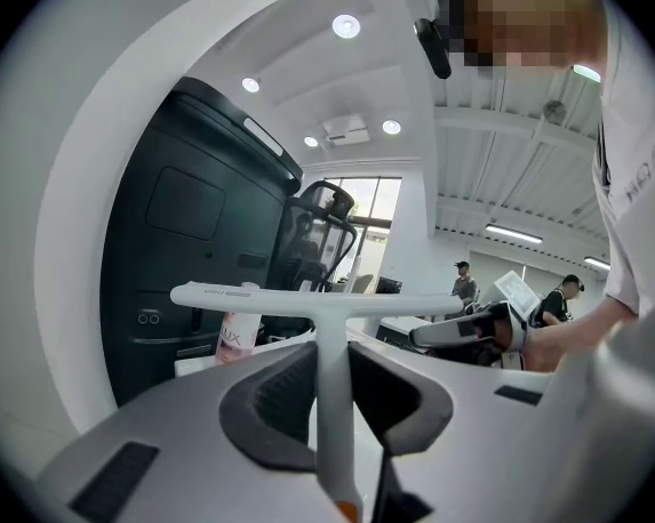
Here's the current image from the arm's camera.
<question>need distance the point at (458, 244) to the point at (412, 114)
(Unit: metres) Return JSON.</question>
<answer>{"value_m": 3.40}</answer>
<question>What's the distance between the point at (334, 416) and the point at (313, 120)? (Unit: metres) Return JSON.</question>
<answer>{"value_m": 6.04}</answer>
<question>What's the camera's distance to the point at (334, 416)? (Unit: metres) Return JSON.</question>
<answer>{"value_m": 0.08}</answer>
